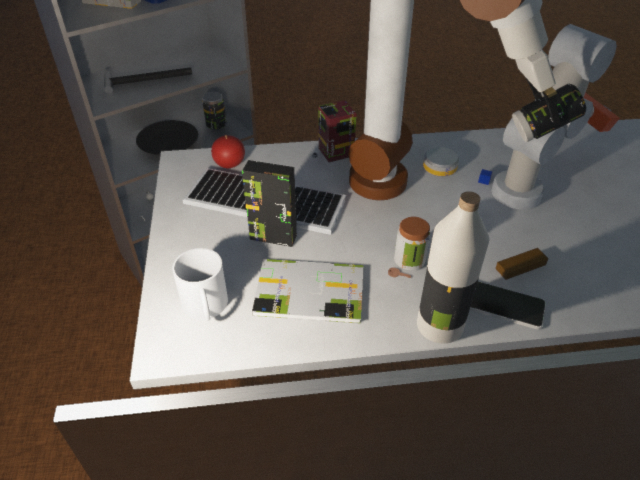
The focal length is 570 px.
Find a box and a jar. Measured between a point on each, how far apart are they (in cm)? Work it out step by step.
Box: pixel (270, 202), depth ≈ 115.7 cm
Jar: pixel (412, 243), depth ≈ 112.4 cm
Gap across the image ≈ 29.4 cm
Depth gap = 115.7 − 112.4 = 3.3 cm
Total distance = √(gap across the image² + depth gap²) = √(29.4² + 3.3²) = 29.6 cm
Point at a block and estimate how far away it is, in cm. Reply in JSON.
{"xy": [521, 263], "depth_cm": 116.9}
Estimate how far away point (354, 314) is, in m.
1.083
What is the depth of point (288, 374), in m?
2.093
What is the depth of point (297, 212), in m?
1.288
